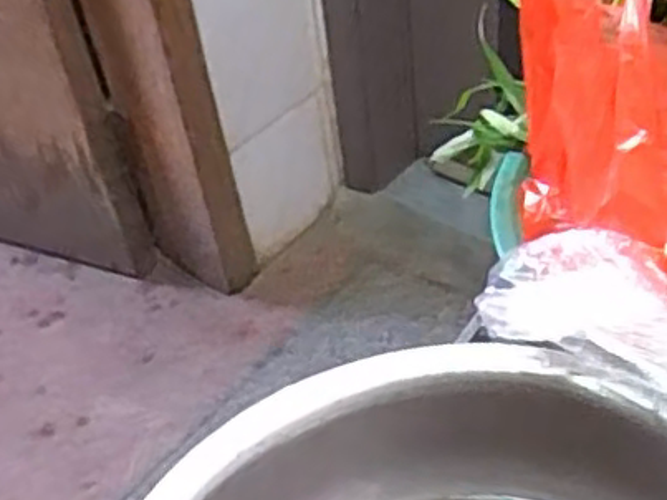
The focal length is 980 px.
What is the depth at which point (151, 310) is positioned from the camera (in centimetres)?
162.0

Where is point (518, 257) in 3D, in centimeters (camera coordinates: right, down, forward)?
(12.7, 0.5, 66.1)

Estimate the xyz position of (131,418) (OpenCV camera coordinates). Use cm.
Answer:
(-29.0, 24.8, 149.3)

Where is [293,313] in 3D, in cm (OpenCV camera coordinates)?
(-5.9, 10.0, 155.8)

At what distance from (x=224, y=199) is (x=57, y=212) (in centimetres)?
27.0

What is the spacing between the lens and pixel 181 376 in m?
1.522

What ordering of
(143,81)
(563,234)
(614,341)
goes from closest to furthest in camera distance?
(614,341), (563,234), (143,81)

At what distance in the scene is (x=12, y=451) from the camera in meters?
1.480

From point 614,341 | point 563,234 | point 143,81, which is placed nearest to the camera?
point 614,341

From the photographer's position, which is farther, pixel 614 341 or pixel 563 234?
pixel 563 234

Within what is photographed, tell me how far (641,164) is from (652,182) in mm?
15

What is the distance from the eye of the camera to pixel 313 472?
0.686m

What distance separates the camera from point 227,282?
162.9cm

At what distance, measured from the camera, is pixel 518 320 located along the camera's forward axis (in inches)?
24.70

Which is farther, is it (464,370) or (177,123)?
(177,123)

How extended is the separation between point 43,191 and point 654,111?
113.8 centimetres

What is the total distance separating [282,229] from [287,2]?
388 millimetres

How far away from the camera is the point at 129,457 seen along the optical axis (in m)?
1.433

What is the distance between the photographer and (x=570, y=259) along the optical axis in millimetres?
637

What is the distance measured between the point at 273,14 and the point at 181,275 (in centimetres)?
43.9

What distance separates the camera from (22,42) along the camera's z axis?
4.849ft

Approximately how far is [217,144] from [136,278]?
0.294 meters
